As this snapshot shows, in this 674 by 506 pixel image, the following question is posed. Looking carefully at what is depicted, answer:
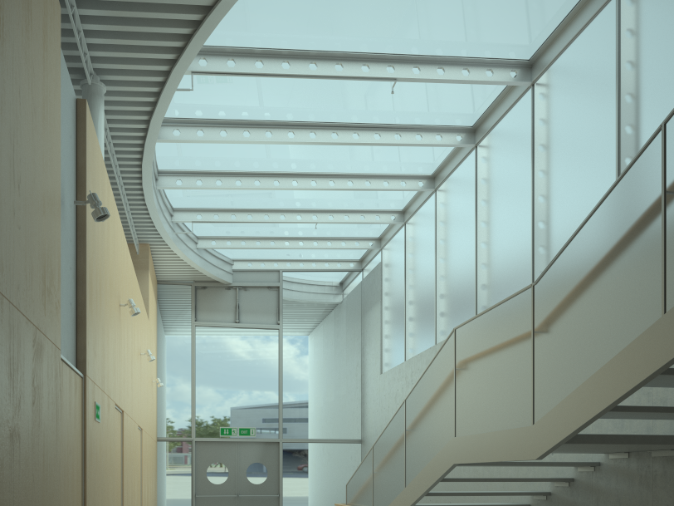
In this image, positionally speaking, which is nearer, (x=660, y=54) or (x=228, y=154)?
(x=660, y=54)

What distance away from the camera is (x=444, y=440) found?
6569mm

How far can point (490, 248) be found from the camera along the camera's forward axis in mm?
10054

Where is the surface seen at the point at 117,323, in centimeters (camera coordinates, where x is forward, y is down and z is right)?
(756, 72, -232)

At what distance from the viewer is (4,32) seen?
3392 millimetres

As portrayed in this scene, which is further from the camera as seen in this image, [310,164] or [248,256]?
[248,256]

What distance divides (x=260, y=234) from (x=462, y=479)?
29.9 feet

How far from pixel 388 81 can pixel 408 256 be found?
205 inches

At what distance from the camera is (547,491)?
7533 millimetres

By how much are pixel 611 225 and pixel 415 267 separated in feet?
29.5

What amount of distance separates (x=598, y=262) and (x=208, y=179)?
8.33m

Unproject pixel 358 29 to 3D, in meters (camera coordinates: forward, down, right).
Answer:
(8.46, -2.21, 0.22)

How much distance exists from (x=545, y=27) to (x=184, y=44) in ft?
12.7

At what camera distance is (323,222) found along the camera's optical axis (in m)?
13.8

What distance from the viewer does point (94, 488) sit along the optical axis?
5369 mm

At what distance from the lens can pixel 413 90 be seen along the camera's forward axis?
9.81 metres

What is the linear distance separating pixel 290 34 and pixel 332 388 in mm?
9535

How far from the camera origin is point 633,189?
4179mm

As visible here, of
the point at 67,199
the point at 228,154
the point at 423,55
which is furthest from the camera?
the point at 228,154

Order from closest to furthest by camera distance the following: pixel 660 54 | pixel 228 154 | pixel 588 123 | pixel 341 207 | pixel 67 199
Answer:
pixel 67 199 < pixel 660 54 < pixel 588 123 < pixel 228 154 < pixel 341 207

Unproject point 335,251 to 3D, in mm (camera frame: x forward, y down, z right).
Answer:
(16594, -9, -27)

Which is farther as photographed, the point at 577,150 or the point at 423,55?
the point at 423,55

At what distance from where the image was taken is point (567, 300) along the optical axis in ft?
15.4
